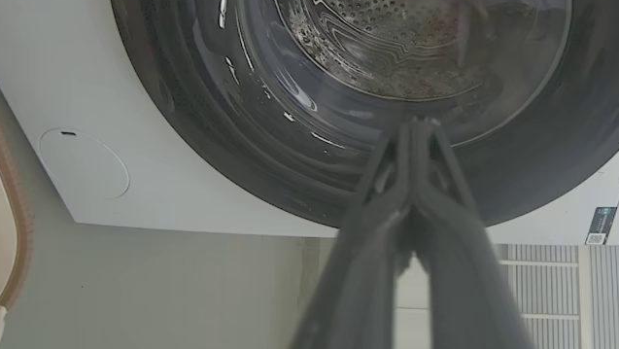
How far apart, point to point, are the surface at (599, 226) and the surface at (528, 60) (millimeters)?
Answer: 250 millimeters
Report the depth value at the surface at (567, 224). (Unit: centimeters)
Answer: 54.8 centimeters
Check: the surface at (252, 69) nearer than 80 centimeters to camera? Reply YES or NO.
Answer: YES
